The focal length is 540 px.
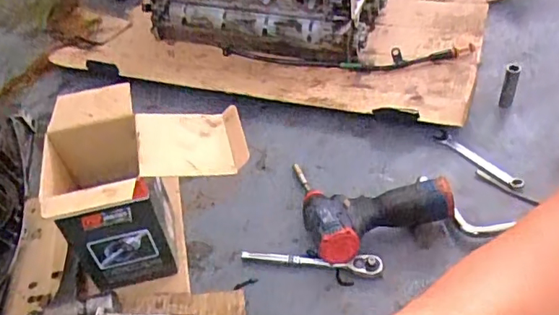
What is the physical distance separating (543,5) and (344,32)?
1.497 ft

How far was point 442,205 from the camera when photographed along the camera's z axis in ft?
2.442

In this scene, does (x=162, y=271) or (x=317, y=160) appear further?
(x=317, y=160)

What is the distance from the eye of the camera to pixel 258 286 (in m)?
0.746

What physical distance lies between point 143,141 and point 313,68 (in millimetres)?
485

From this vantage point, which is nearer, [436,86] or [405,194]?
[405,194]

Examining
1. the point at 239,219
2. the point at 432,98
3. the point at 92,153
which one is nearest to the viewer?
the point at 92,153

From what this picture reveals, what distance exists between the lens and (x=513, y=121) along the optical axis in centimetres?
90.9

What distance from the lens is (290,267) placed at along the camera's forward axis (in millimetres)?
757

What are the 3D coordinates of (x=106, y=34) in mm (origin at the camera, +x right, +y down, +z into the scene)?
(-394, -281, 1236)

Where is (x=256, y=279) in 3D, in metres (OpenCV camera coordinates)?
(-0.032, 0.169, 0.755)

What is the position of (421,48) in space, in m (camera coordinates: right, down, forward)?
(0.275, -0.212, 1.051)

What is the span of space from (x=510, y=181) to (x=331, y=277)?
0.314 m

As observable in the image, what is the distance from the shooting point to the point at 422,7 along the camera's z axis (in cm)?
120.2

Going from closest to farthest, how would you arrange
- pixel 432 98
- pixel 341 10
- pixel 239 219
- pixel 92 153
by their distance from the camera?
1. pixel 92 153
2. pixel 239 219
3. pixel 432 98
4. pixel 341 10

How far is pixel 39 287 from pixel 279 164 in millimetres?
406

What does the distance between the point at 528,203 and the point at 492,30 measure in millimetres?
423

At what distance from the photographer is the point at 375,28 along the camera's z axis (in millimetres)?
1148

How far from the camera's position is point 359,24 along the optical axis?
110.3 cm

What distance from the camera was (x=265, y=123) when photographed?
0.945 meters

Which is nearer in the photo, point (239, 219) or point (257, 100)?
point (239, 219)

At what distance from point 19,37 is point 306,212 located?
0.919m

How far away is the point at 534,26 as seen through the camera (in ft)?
3.557
